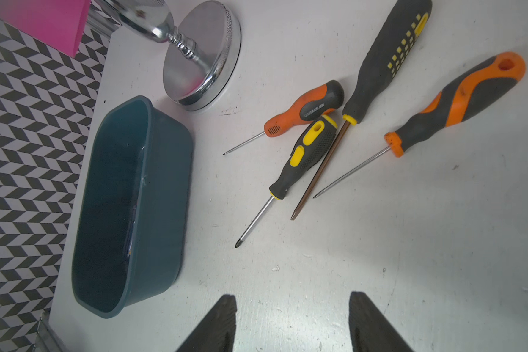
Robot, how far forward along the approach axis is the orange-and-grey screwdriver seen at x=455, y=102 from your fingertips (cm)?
6.9cm
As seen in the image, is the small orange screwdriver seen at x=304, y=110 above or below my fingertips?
above
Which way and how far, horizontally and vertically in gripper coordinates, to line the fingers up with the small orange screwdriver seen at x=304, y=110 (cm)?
2.2cm right, 6.5cm up
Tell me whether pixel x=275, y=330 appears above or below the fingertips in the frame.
below
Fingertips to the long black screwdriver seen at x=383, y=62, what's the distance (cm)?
16.3cm
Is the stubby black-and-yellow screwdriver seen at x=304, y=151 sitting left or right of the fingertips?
right
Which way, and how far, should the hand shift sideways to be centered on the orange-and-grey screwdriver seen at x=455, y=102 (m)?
0.107m right
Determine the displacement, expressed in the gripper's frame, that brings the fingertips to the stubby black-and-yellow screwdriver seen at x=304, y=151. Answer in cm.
2.1cm right, 3.7cm up, 10.1cm forward
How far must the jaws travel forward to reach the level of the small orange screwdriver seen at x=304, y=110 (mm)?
123mm
